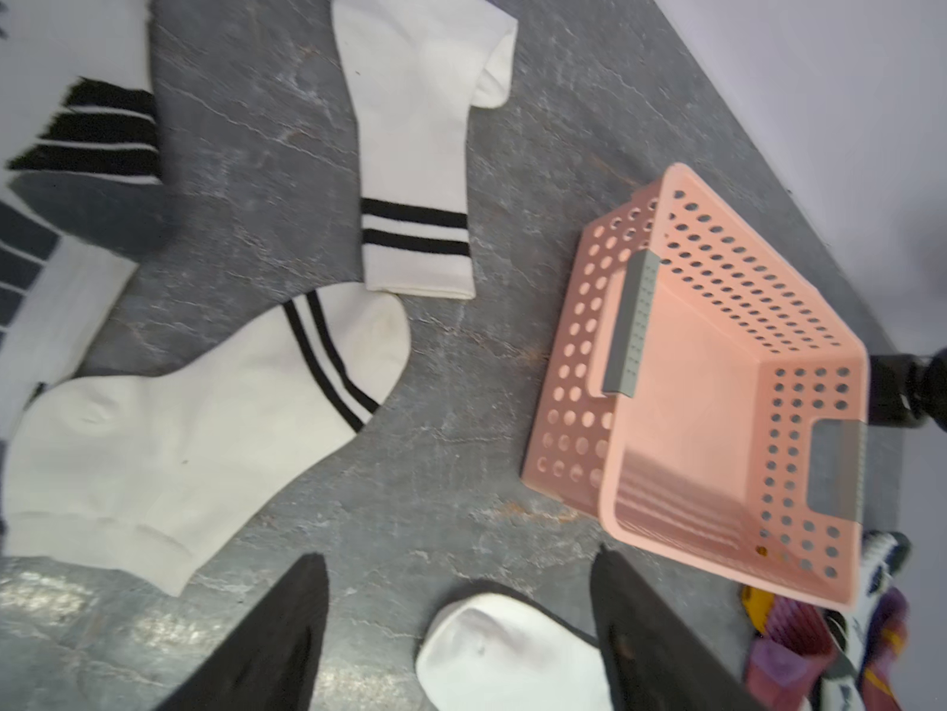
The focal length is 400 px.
does the gripper need to shift right to line up with the sports-marked sock at pixel x=145, y=465
True or false? -> False.
Does the pink basket at pixel x=681, y=410 appear on the left or right relative to the tool tip? Use a full sentence. -> With the gripper as reference, the pink basket at pixel x=681, y=410 sits to the right.
Determine the axial distance between the fingertips and the sports-marked sock at pixel x=145, y=465. Use a full sentence. -> Along the tool axis, the sports-marked sock at pixel x=145, y=465 sits beyond the tool tip by 7.4 centimeters.
